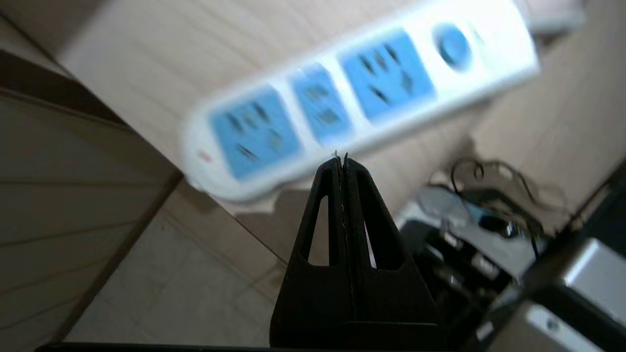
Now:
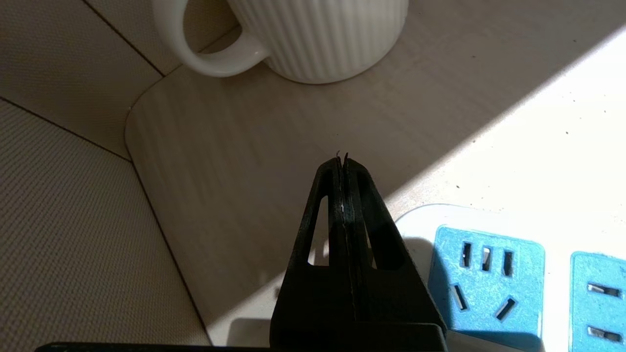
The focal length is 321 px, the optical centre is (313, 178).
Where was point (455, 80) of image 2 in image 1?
out of view
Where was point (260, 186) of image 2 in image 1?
out of view
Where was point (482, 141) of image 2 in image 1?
out of view
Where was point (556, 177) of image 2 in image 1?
out of view
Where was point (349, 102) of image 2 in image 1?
out of view
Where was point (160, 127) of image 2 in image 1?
out of view
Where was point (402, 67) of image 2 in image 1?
out of view
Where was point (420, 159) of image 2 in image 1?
out of view
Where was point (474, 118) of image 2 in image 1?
out of view
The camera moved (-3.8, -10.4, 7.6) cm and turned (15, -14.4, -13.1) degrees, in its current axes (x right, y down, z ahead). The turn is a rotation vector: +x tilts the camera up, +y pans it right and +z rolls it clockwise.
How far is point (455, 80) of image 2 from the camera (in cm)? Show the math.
In image 1: out of view, so can't triangulate
Estimated depth ≈ 18.9 cm
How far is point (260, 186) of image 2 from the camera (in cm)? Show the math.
In image 1: out of view, so can't triangulate
Estimated depth ≈ 19.3 cm
